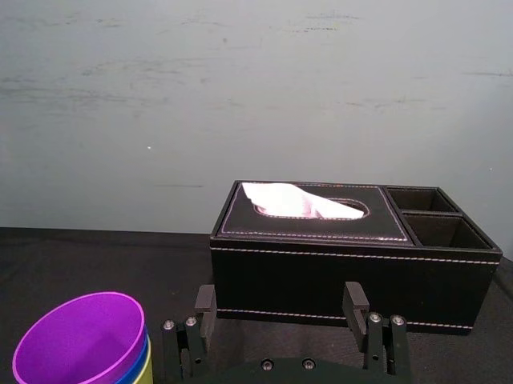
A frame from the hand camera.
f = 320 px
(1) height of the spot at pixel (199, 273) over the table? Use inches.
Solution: about 0.0 in
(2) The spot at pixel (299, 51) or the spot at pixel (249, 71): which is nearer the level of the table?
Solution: the spot at pixel (249, 71)
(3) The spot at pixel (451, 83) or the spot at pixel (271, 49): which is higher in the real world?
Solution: the spot at pixel (271, 49)
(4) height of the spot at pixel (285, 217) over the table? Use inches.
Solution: about 3.7 in
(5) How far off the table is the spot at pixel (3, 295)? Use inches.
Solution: about 0.0 in
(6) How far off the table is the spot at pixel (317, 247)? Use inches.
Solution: about 3.7 in
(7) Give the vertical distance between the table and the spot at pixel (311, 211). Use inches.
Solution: about 3.8 in
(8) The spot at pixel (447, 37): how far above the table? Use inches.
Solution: about 9.2 in
